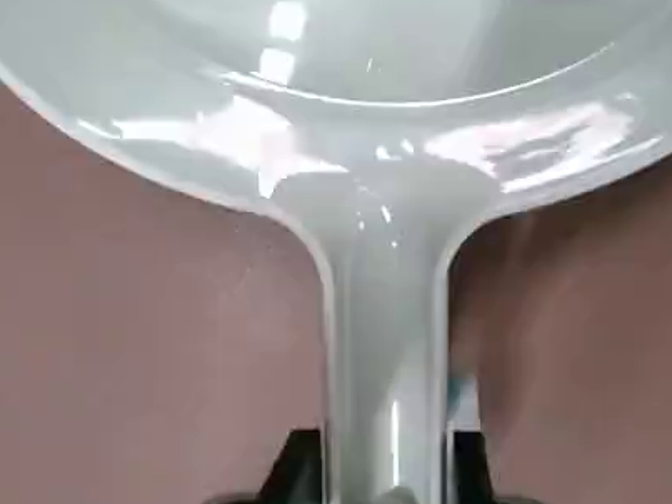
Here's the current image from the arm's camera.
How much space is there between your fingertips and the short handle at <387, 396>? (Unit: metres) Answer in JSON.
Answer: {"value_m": 0.024}
